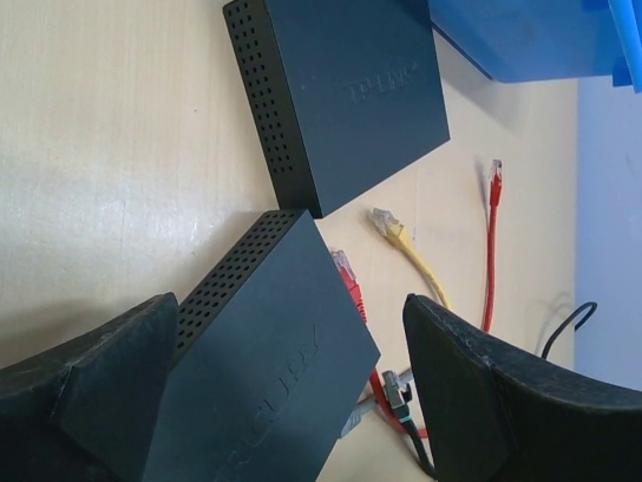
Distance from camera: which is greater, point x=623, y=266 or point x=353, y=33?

point x=623, y=266

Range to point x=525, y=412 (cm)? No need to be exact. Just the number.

7

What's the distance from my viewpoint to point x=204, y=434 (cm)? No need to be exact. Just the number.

16

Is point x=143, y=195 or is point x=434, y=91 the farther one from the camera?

point x=434, y=91

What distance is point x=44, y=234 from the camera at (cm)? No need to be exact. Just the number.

14

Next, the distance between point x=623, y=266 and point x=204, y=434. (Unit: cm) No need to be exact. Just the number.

81

